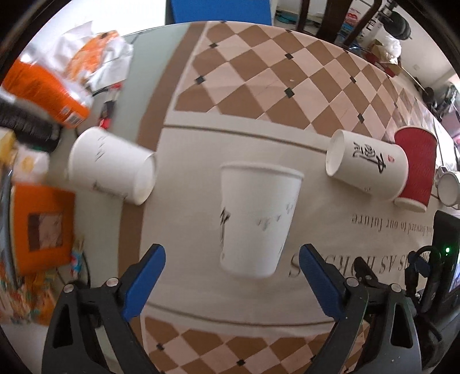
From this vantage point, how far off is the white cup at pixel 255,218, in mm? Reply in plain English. Looking through the camera, the white cup at pixel 255,218 is about 127 millimeters away.
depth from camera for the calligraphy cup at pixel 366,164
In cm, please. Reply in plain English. The distance from the camera to the calligraphy cup at pixel 366,164 is 13.6 centimeters.
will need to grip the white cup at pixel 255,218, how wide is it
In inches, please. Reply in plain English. Side to side, the width of the white cup at pixel 255,218 is about 2.3 inches.
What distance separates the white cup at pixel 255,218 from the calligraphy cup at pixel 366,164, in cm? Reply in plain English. The distance of the white cup at pixel 255,218 from the calligraphy cup at pixel 366,164 is about 12.7 centimeters.
